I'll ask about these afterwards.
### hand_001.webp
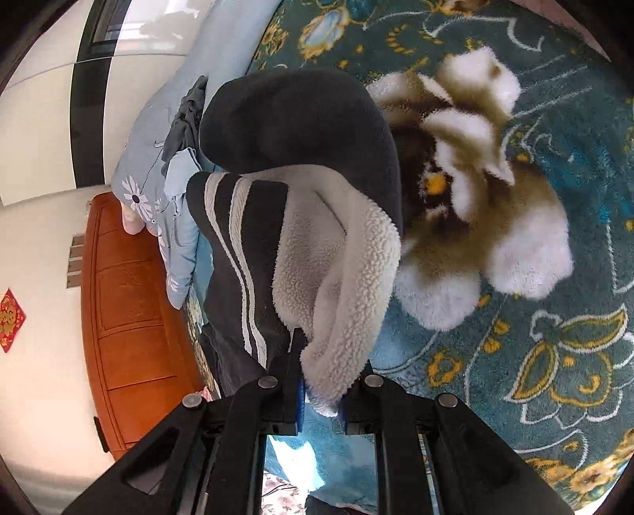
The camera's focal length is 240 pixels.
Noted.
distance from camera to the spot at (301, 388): 0.078 meters
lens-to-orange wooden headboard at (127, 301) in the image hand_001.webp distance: 0.966 meters
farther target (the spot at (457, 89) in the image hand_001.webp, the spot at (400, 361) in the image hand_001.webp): the spot at (400, 361) in the image hand_001.webp
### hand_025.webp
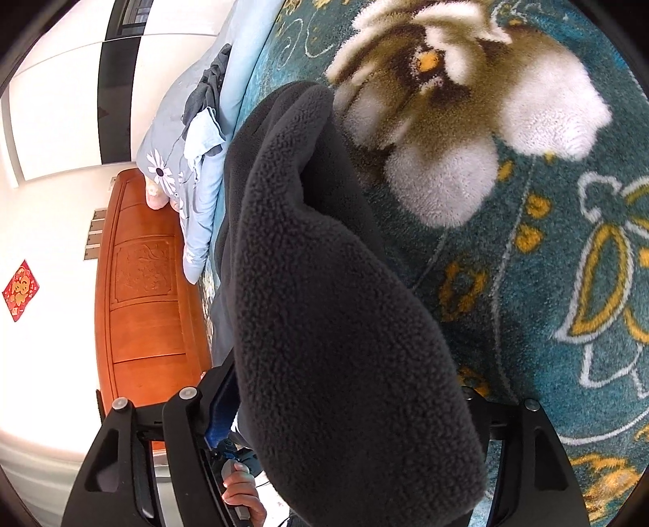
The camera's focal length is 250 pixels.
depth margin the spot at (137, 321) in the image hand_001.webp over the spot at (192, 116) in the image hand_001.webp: 0.598 meters
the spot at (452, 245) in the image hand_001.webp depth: 0.109 meters
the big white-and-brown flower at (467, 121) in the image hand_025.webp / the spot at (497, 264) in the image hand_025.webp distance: 0.055 meters
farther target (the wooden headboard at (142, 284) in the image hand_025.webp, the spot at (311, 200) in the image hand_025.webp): the wooden headboard at (142, 284) in the image hand_025.webp
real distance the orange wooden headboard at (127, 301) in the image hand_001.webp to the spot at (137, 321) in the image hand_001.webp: 0.125 meters
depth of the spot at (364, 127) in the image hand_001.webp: 0.100 meters
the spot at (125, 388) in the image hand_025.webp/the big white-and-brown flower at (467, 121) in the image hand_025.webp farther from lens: the spot at (125, 388) in the image hand_025.webp
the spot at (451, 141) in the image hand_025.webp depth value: 0.077 meters
